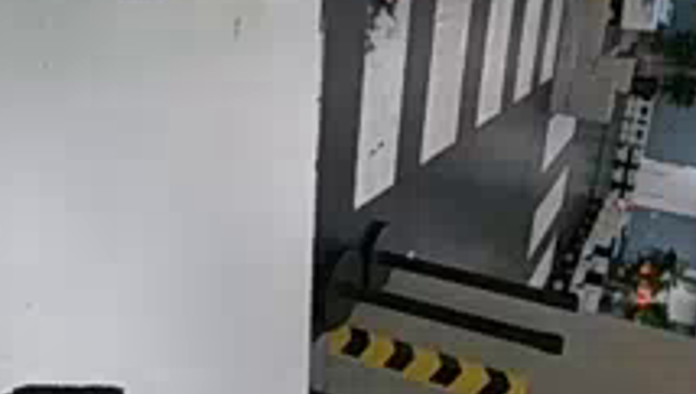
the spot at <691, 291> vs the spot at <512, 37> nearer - the spot at <512, 37>
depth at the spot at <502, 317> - 329 centimetres
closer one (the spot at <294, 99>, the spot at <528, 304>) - the spot at <294, 99>
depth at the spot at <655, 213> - 1394 centimetres
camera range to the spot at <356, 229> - 289 centimetres
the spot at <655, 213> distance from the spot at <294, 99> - 1468 centimetres
